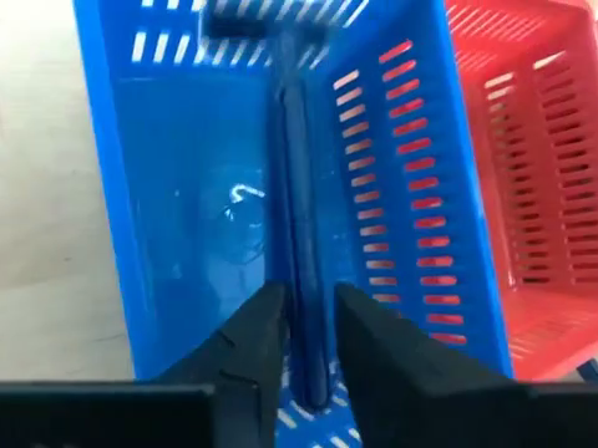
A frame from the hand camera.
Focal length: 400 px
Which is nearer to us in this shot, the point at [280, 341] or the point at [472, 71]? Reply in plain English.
Pretty sure it's the point at [280, 341].

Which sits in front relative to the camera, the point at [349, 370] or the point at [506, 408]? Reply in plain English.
The point at [506, 408] is the nearer one.

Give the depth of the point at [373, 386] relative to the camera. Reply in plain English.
The depth is 0.077 meters.

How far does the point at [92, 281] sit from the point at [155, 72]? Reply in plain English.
I get 0.081 meters.

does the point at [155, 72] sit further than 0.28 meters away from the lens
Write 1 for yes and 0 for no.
0

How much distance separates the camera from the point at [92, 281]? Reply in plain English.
Roughly 0.133 meters from the viewpoint.

